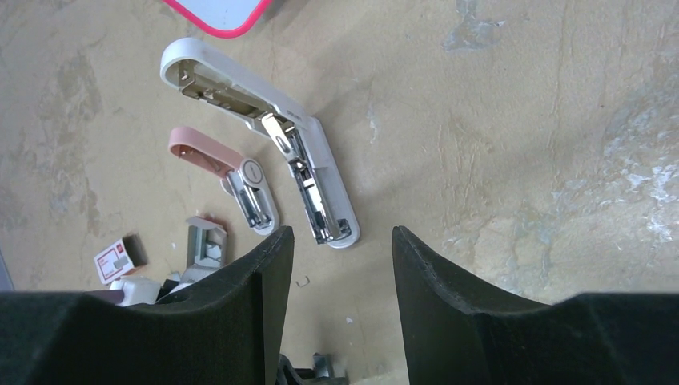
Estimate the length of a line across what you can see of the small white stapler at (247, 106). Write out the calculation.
Real span ~ 16.4 cm
Edge pixels: (182, 38), (358, 224)
Span in pixels = sqrt((358 - 182)**2 + (224 - 38)**2) = 256 px
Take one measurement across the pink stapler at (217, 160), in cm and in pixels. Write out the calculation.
Real span ~ 10.5 cm
Edge pixels: (182, 127), (279, 219)
Span in pixels = sqrt((279 - 182)**2 + (219 - 127)**2) = 134 px
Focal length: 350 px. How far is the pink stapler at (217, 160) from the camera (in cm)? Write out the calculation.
Depth = focal length * real span / span in pixels = 350 * 10.5 / 134 = 27.4 cm
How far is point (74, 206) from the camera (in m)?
0.448
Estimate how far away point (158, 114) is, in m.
0.353
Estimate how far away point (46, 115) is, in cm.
44.9
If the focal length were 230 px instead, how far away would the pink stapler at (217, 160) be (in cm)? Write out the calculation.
Depth = focal length * real span / span in pixels = 230 * 10.5 / 134 = 18.0 cm
